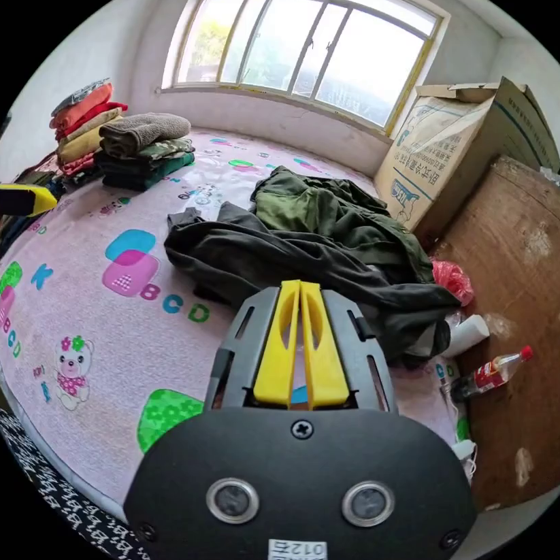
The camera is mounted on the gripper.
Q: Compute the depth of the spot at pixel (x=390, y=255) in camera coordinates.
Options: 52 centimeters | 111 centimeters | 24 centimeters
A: 52 centimeters
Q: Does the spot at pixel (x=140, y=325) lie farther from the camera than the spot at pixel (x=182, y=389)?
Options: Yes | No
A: Yes
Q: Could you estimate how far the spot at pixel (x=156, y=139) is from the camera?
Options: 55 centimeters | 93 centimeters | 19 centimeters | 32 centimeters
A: 55 centimeters
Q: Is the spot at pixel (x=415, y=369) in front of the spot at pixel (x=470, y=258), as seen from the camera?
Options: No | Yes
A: Yes
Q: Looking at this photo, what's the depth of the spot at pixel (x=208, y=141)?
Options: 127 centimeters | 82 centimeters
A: 127 centimeters
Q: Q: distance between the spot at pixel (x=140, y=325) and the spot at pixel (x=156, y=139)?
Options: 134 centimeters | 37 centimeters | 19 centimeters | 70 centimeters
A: 70 centimeters
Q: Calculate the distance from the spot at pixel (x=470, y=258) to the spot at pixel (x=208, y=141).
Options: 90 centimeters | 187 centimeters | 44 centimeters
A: 187 centimeters
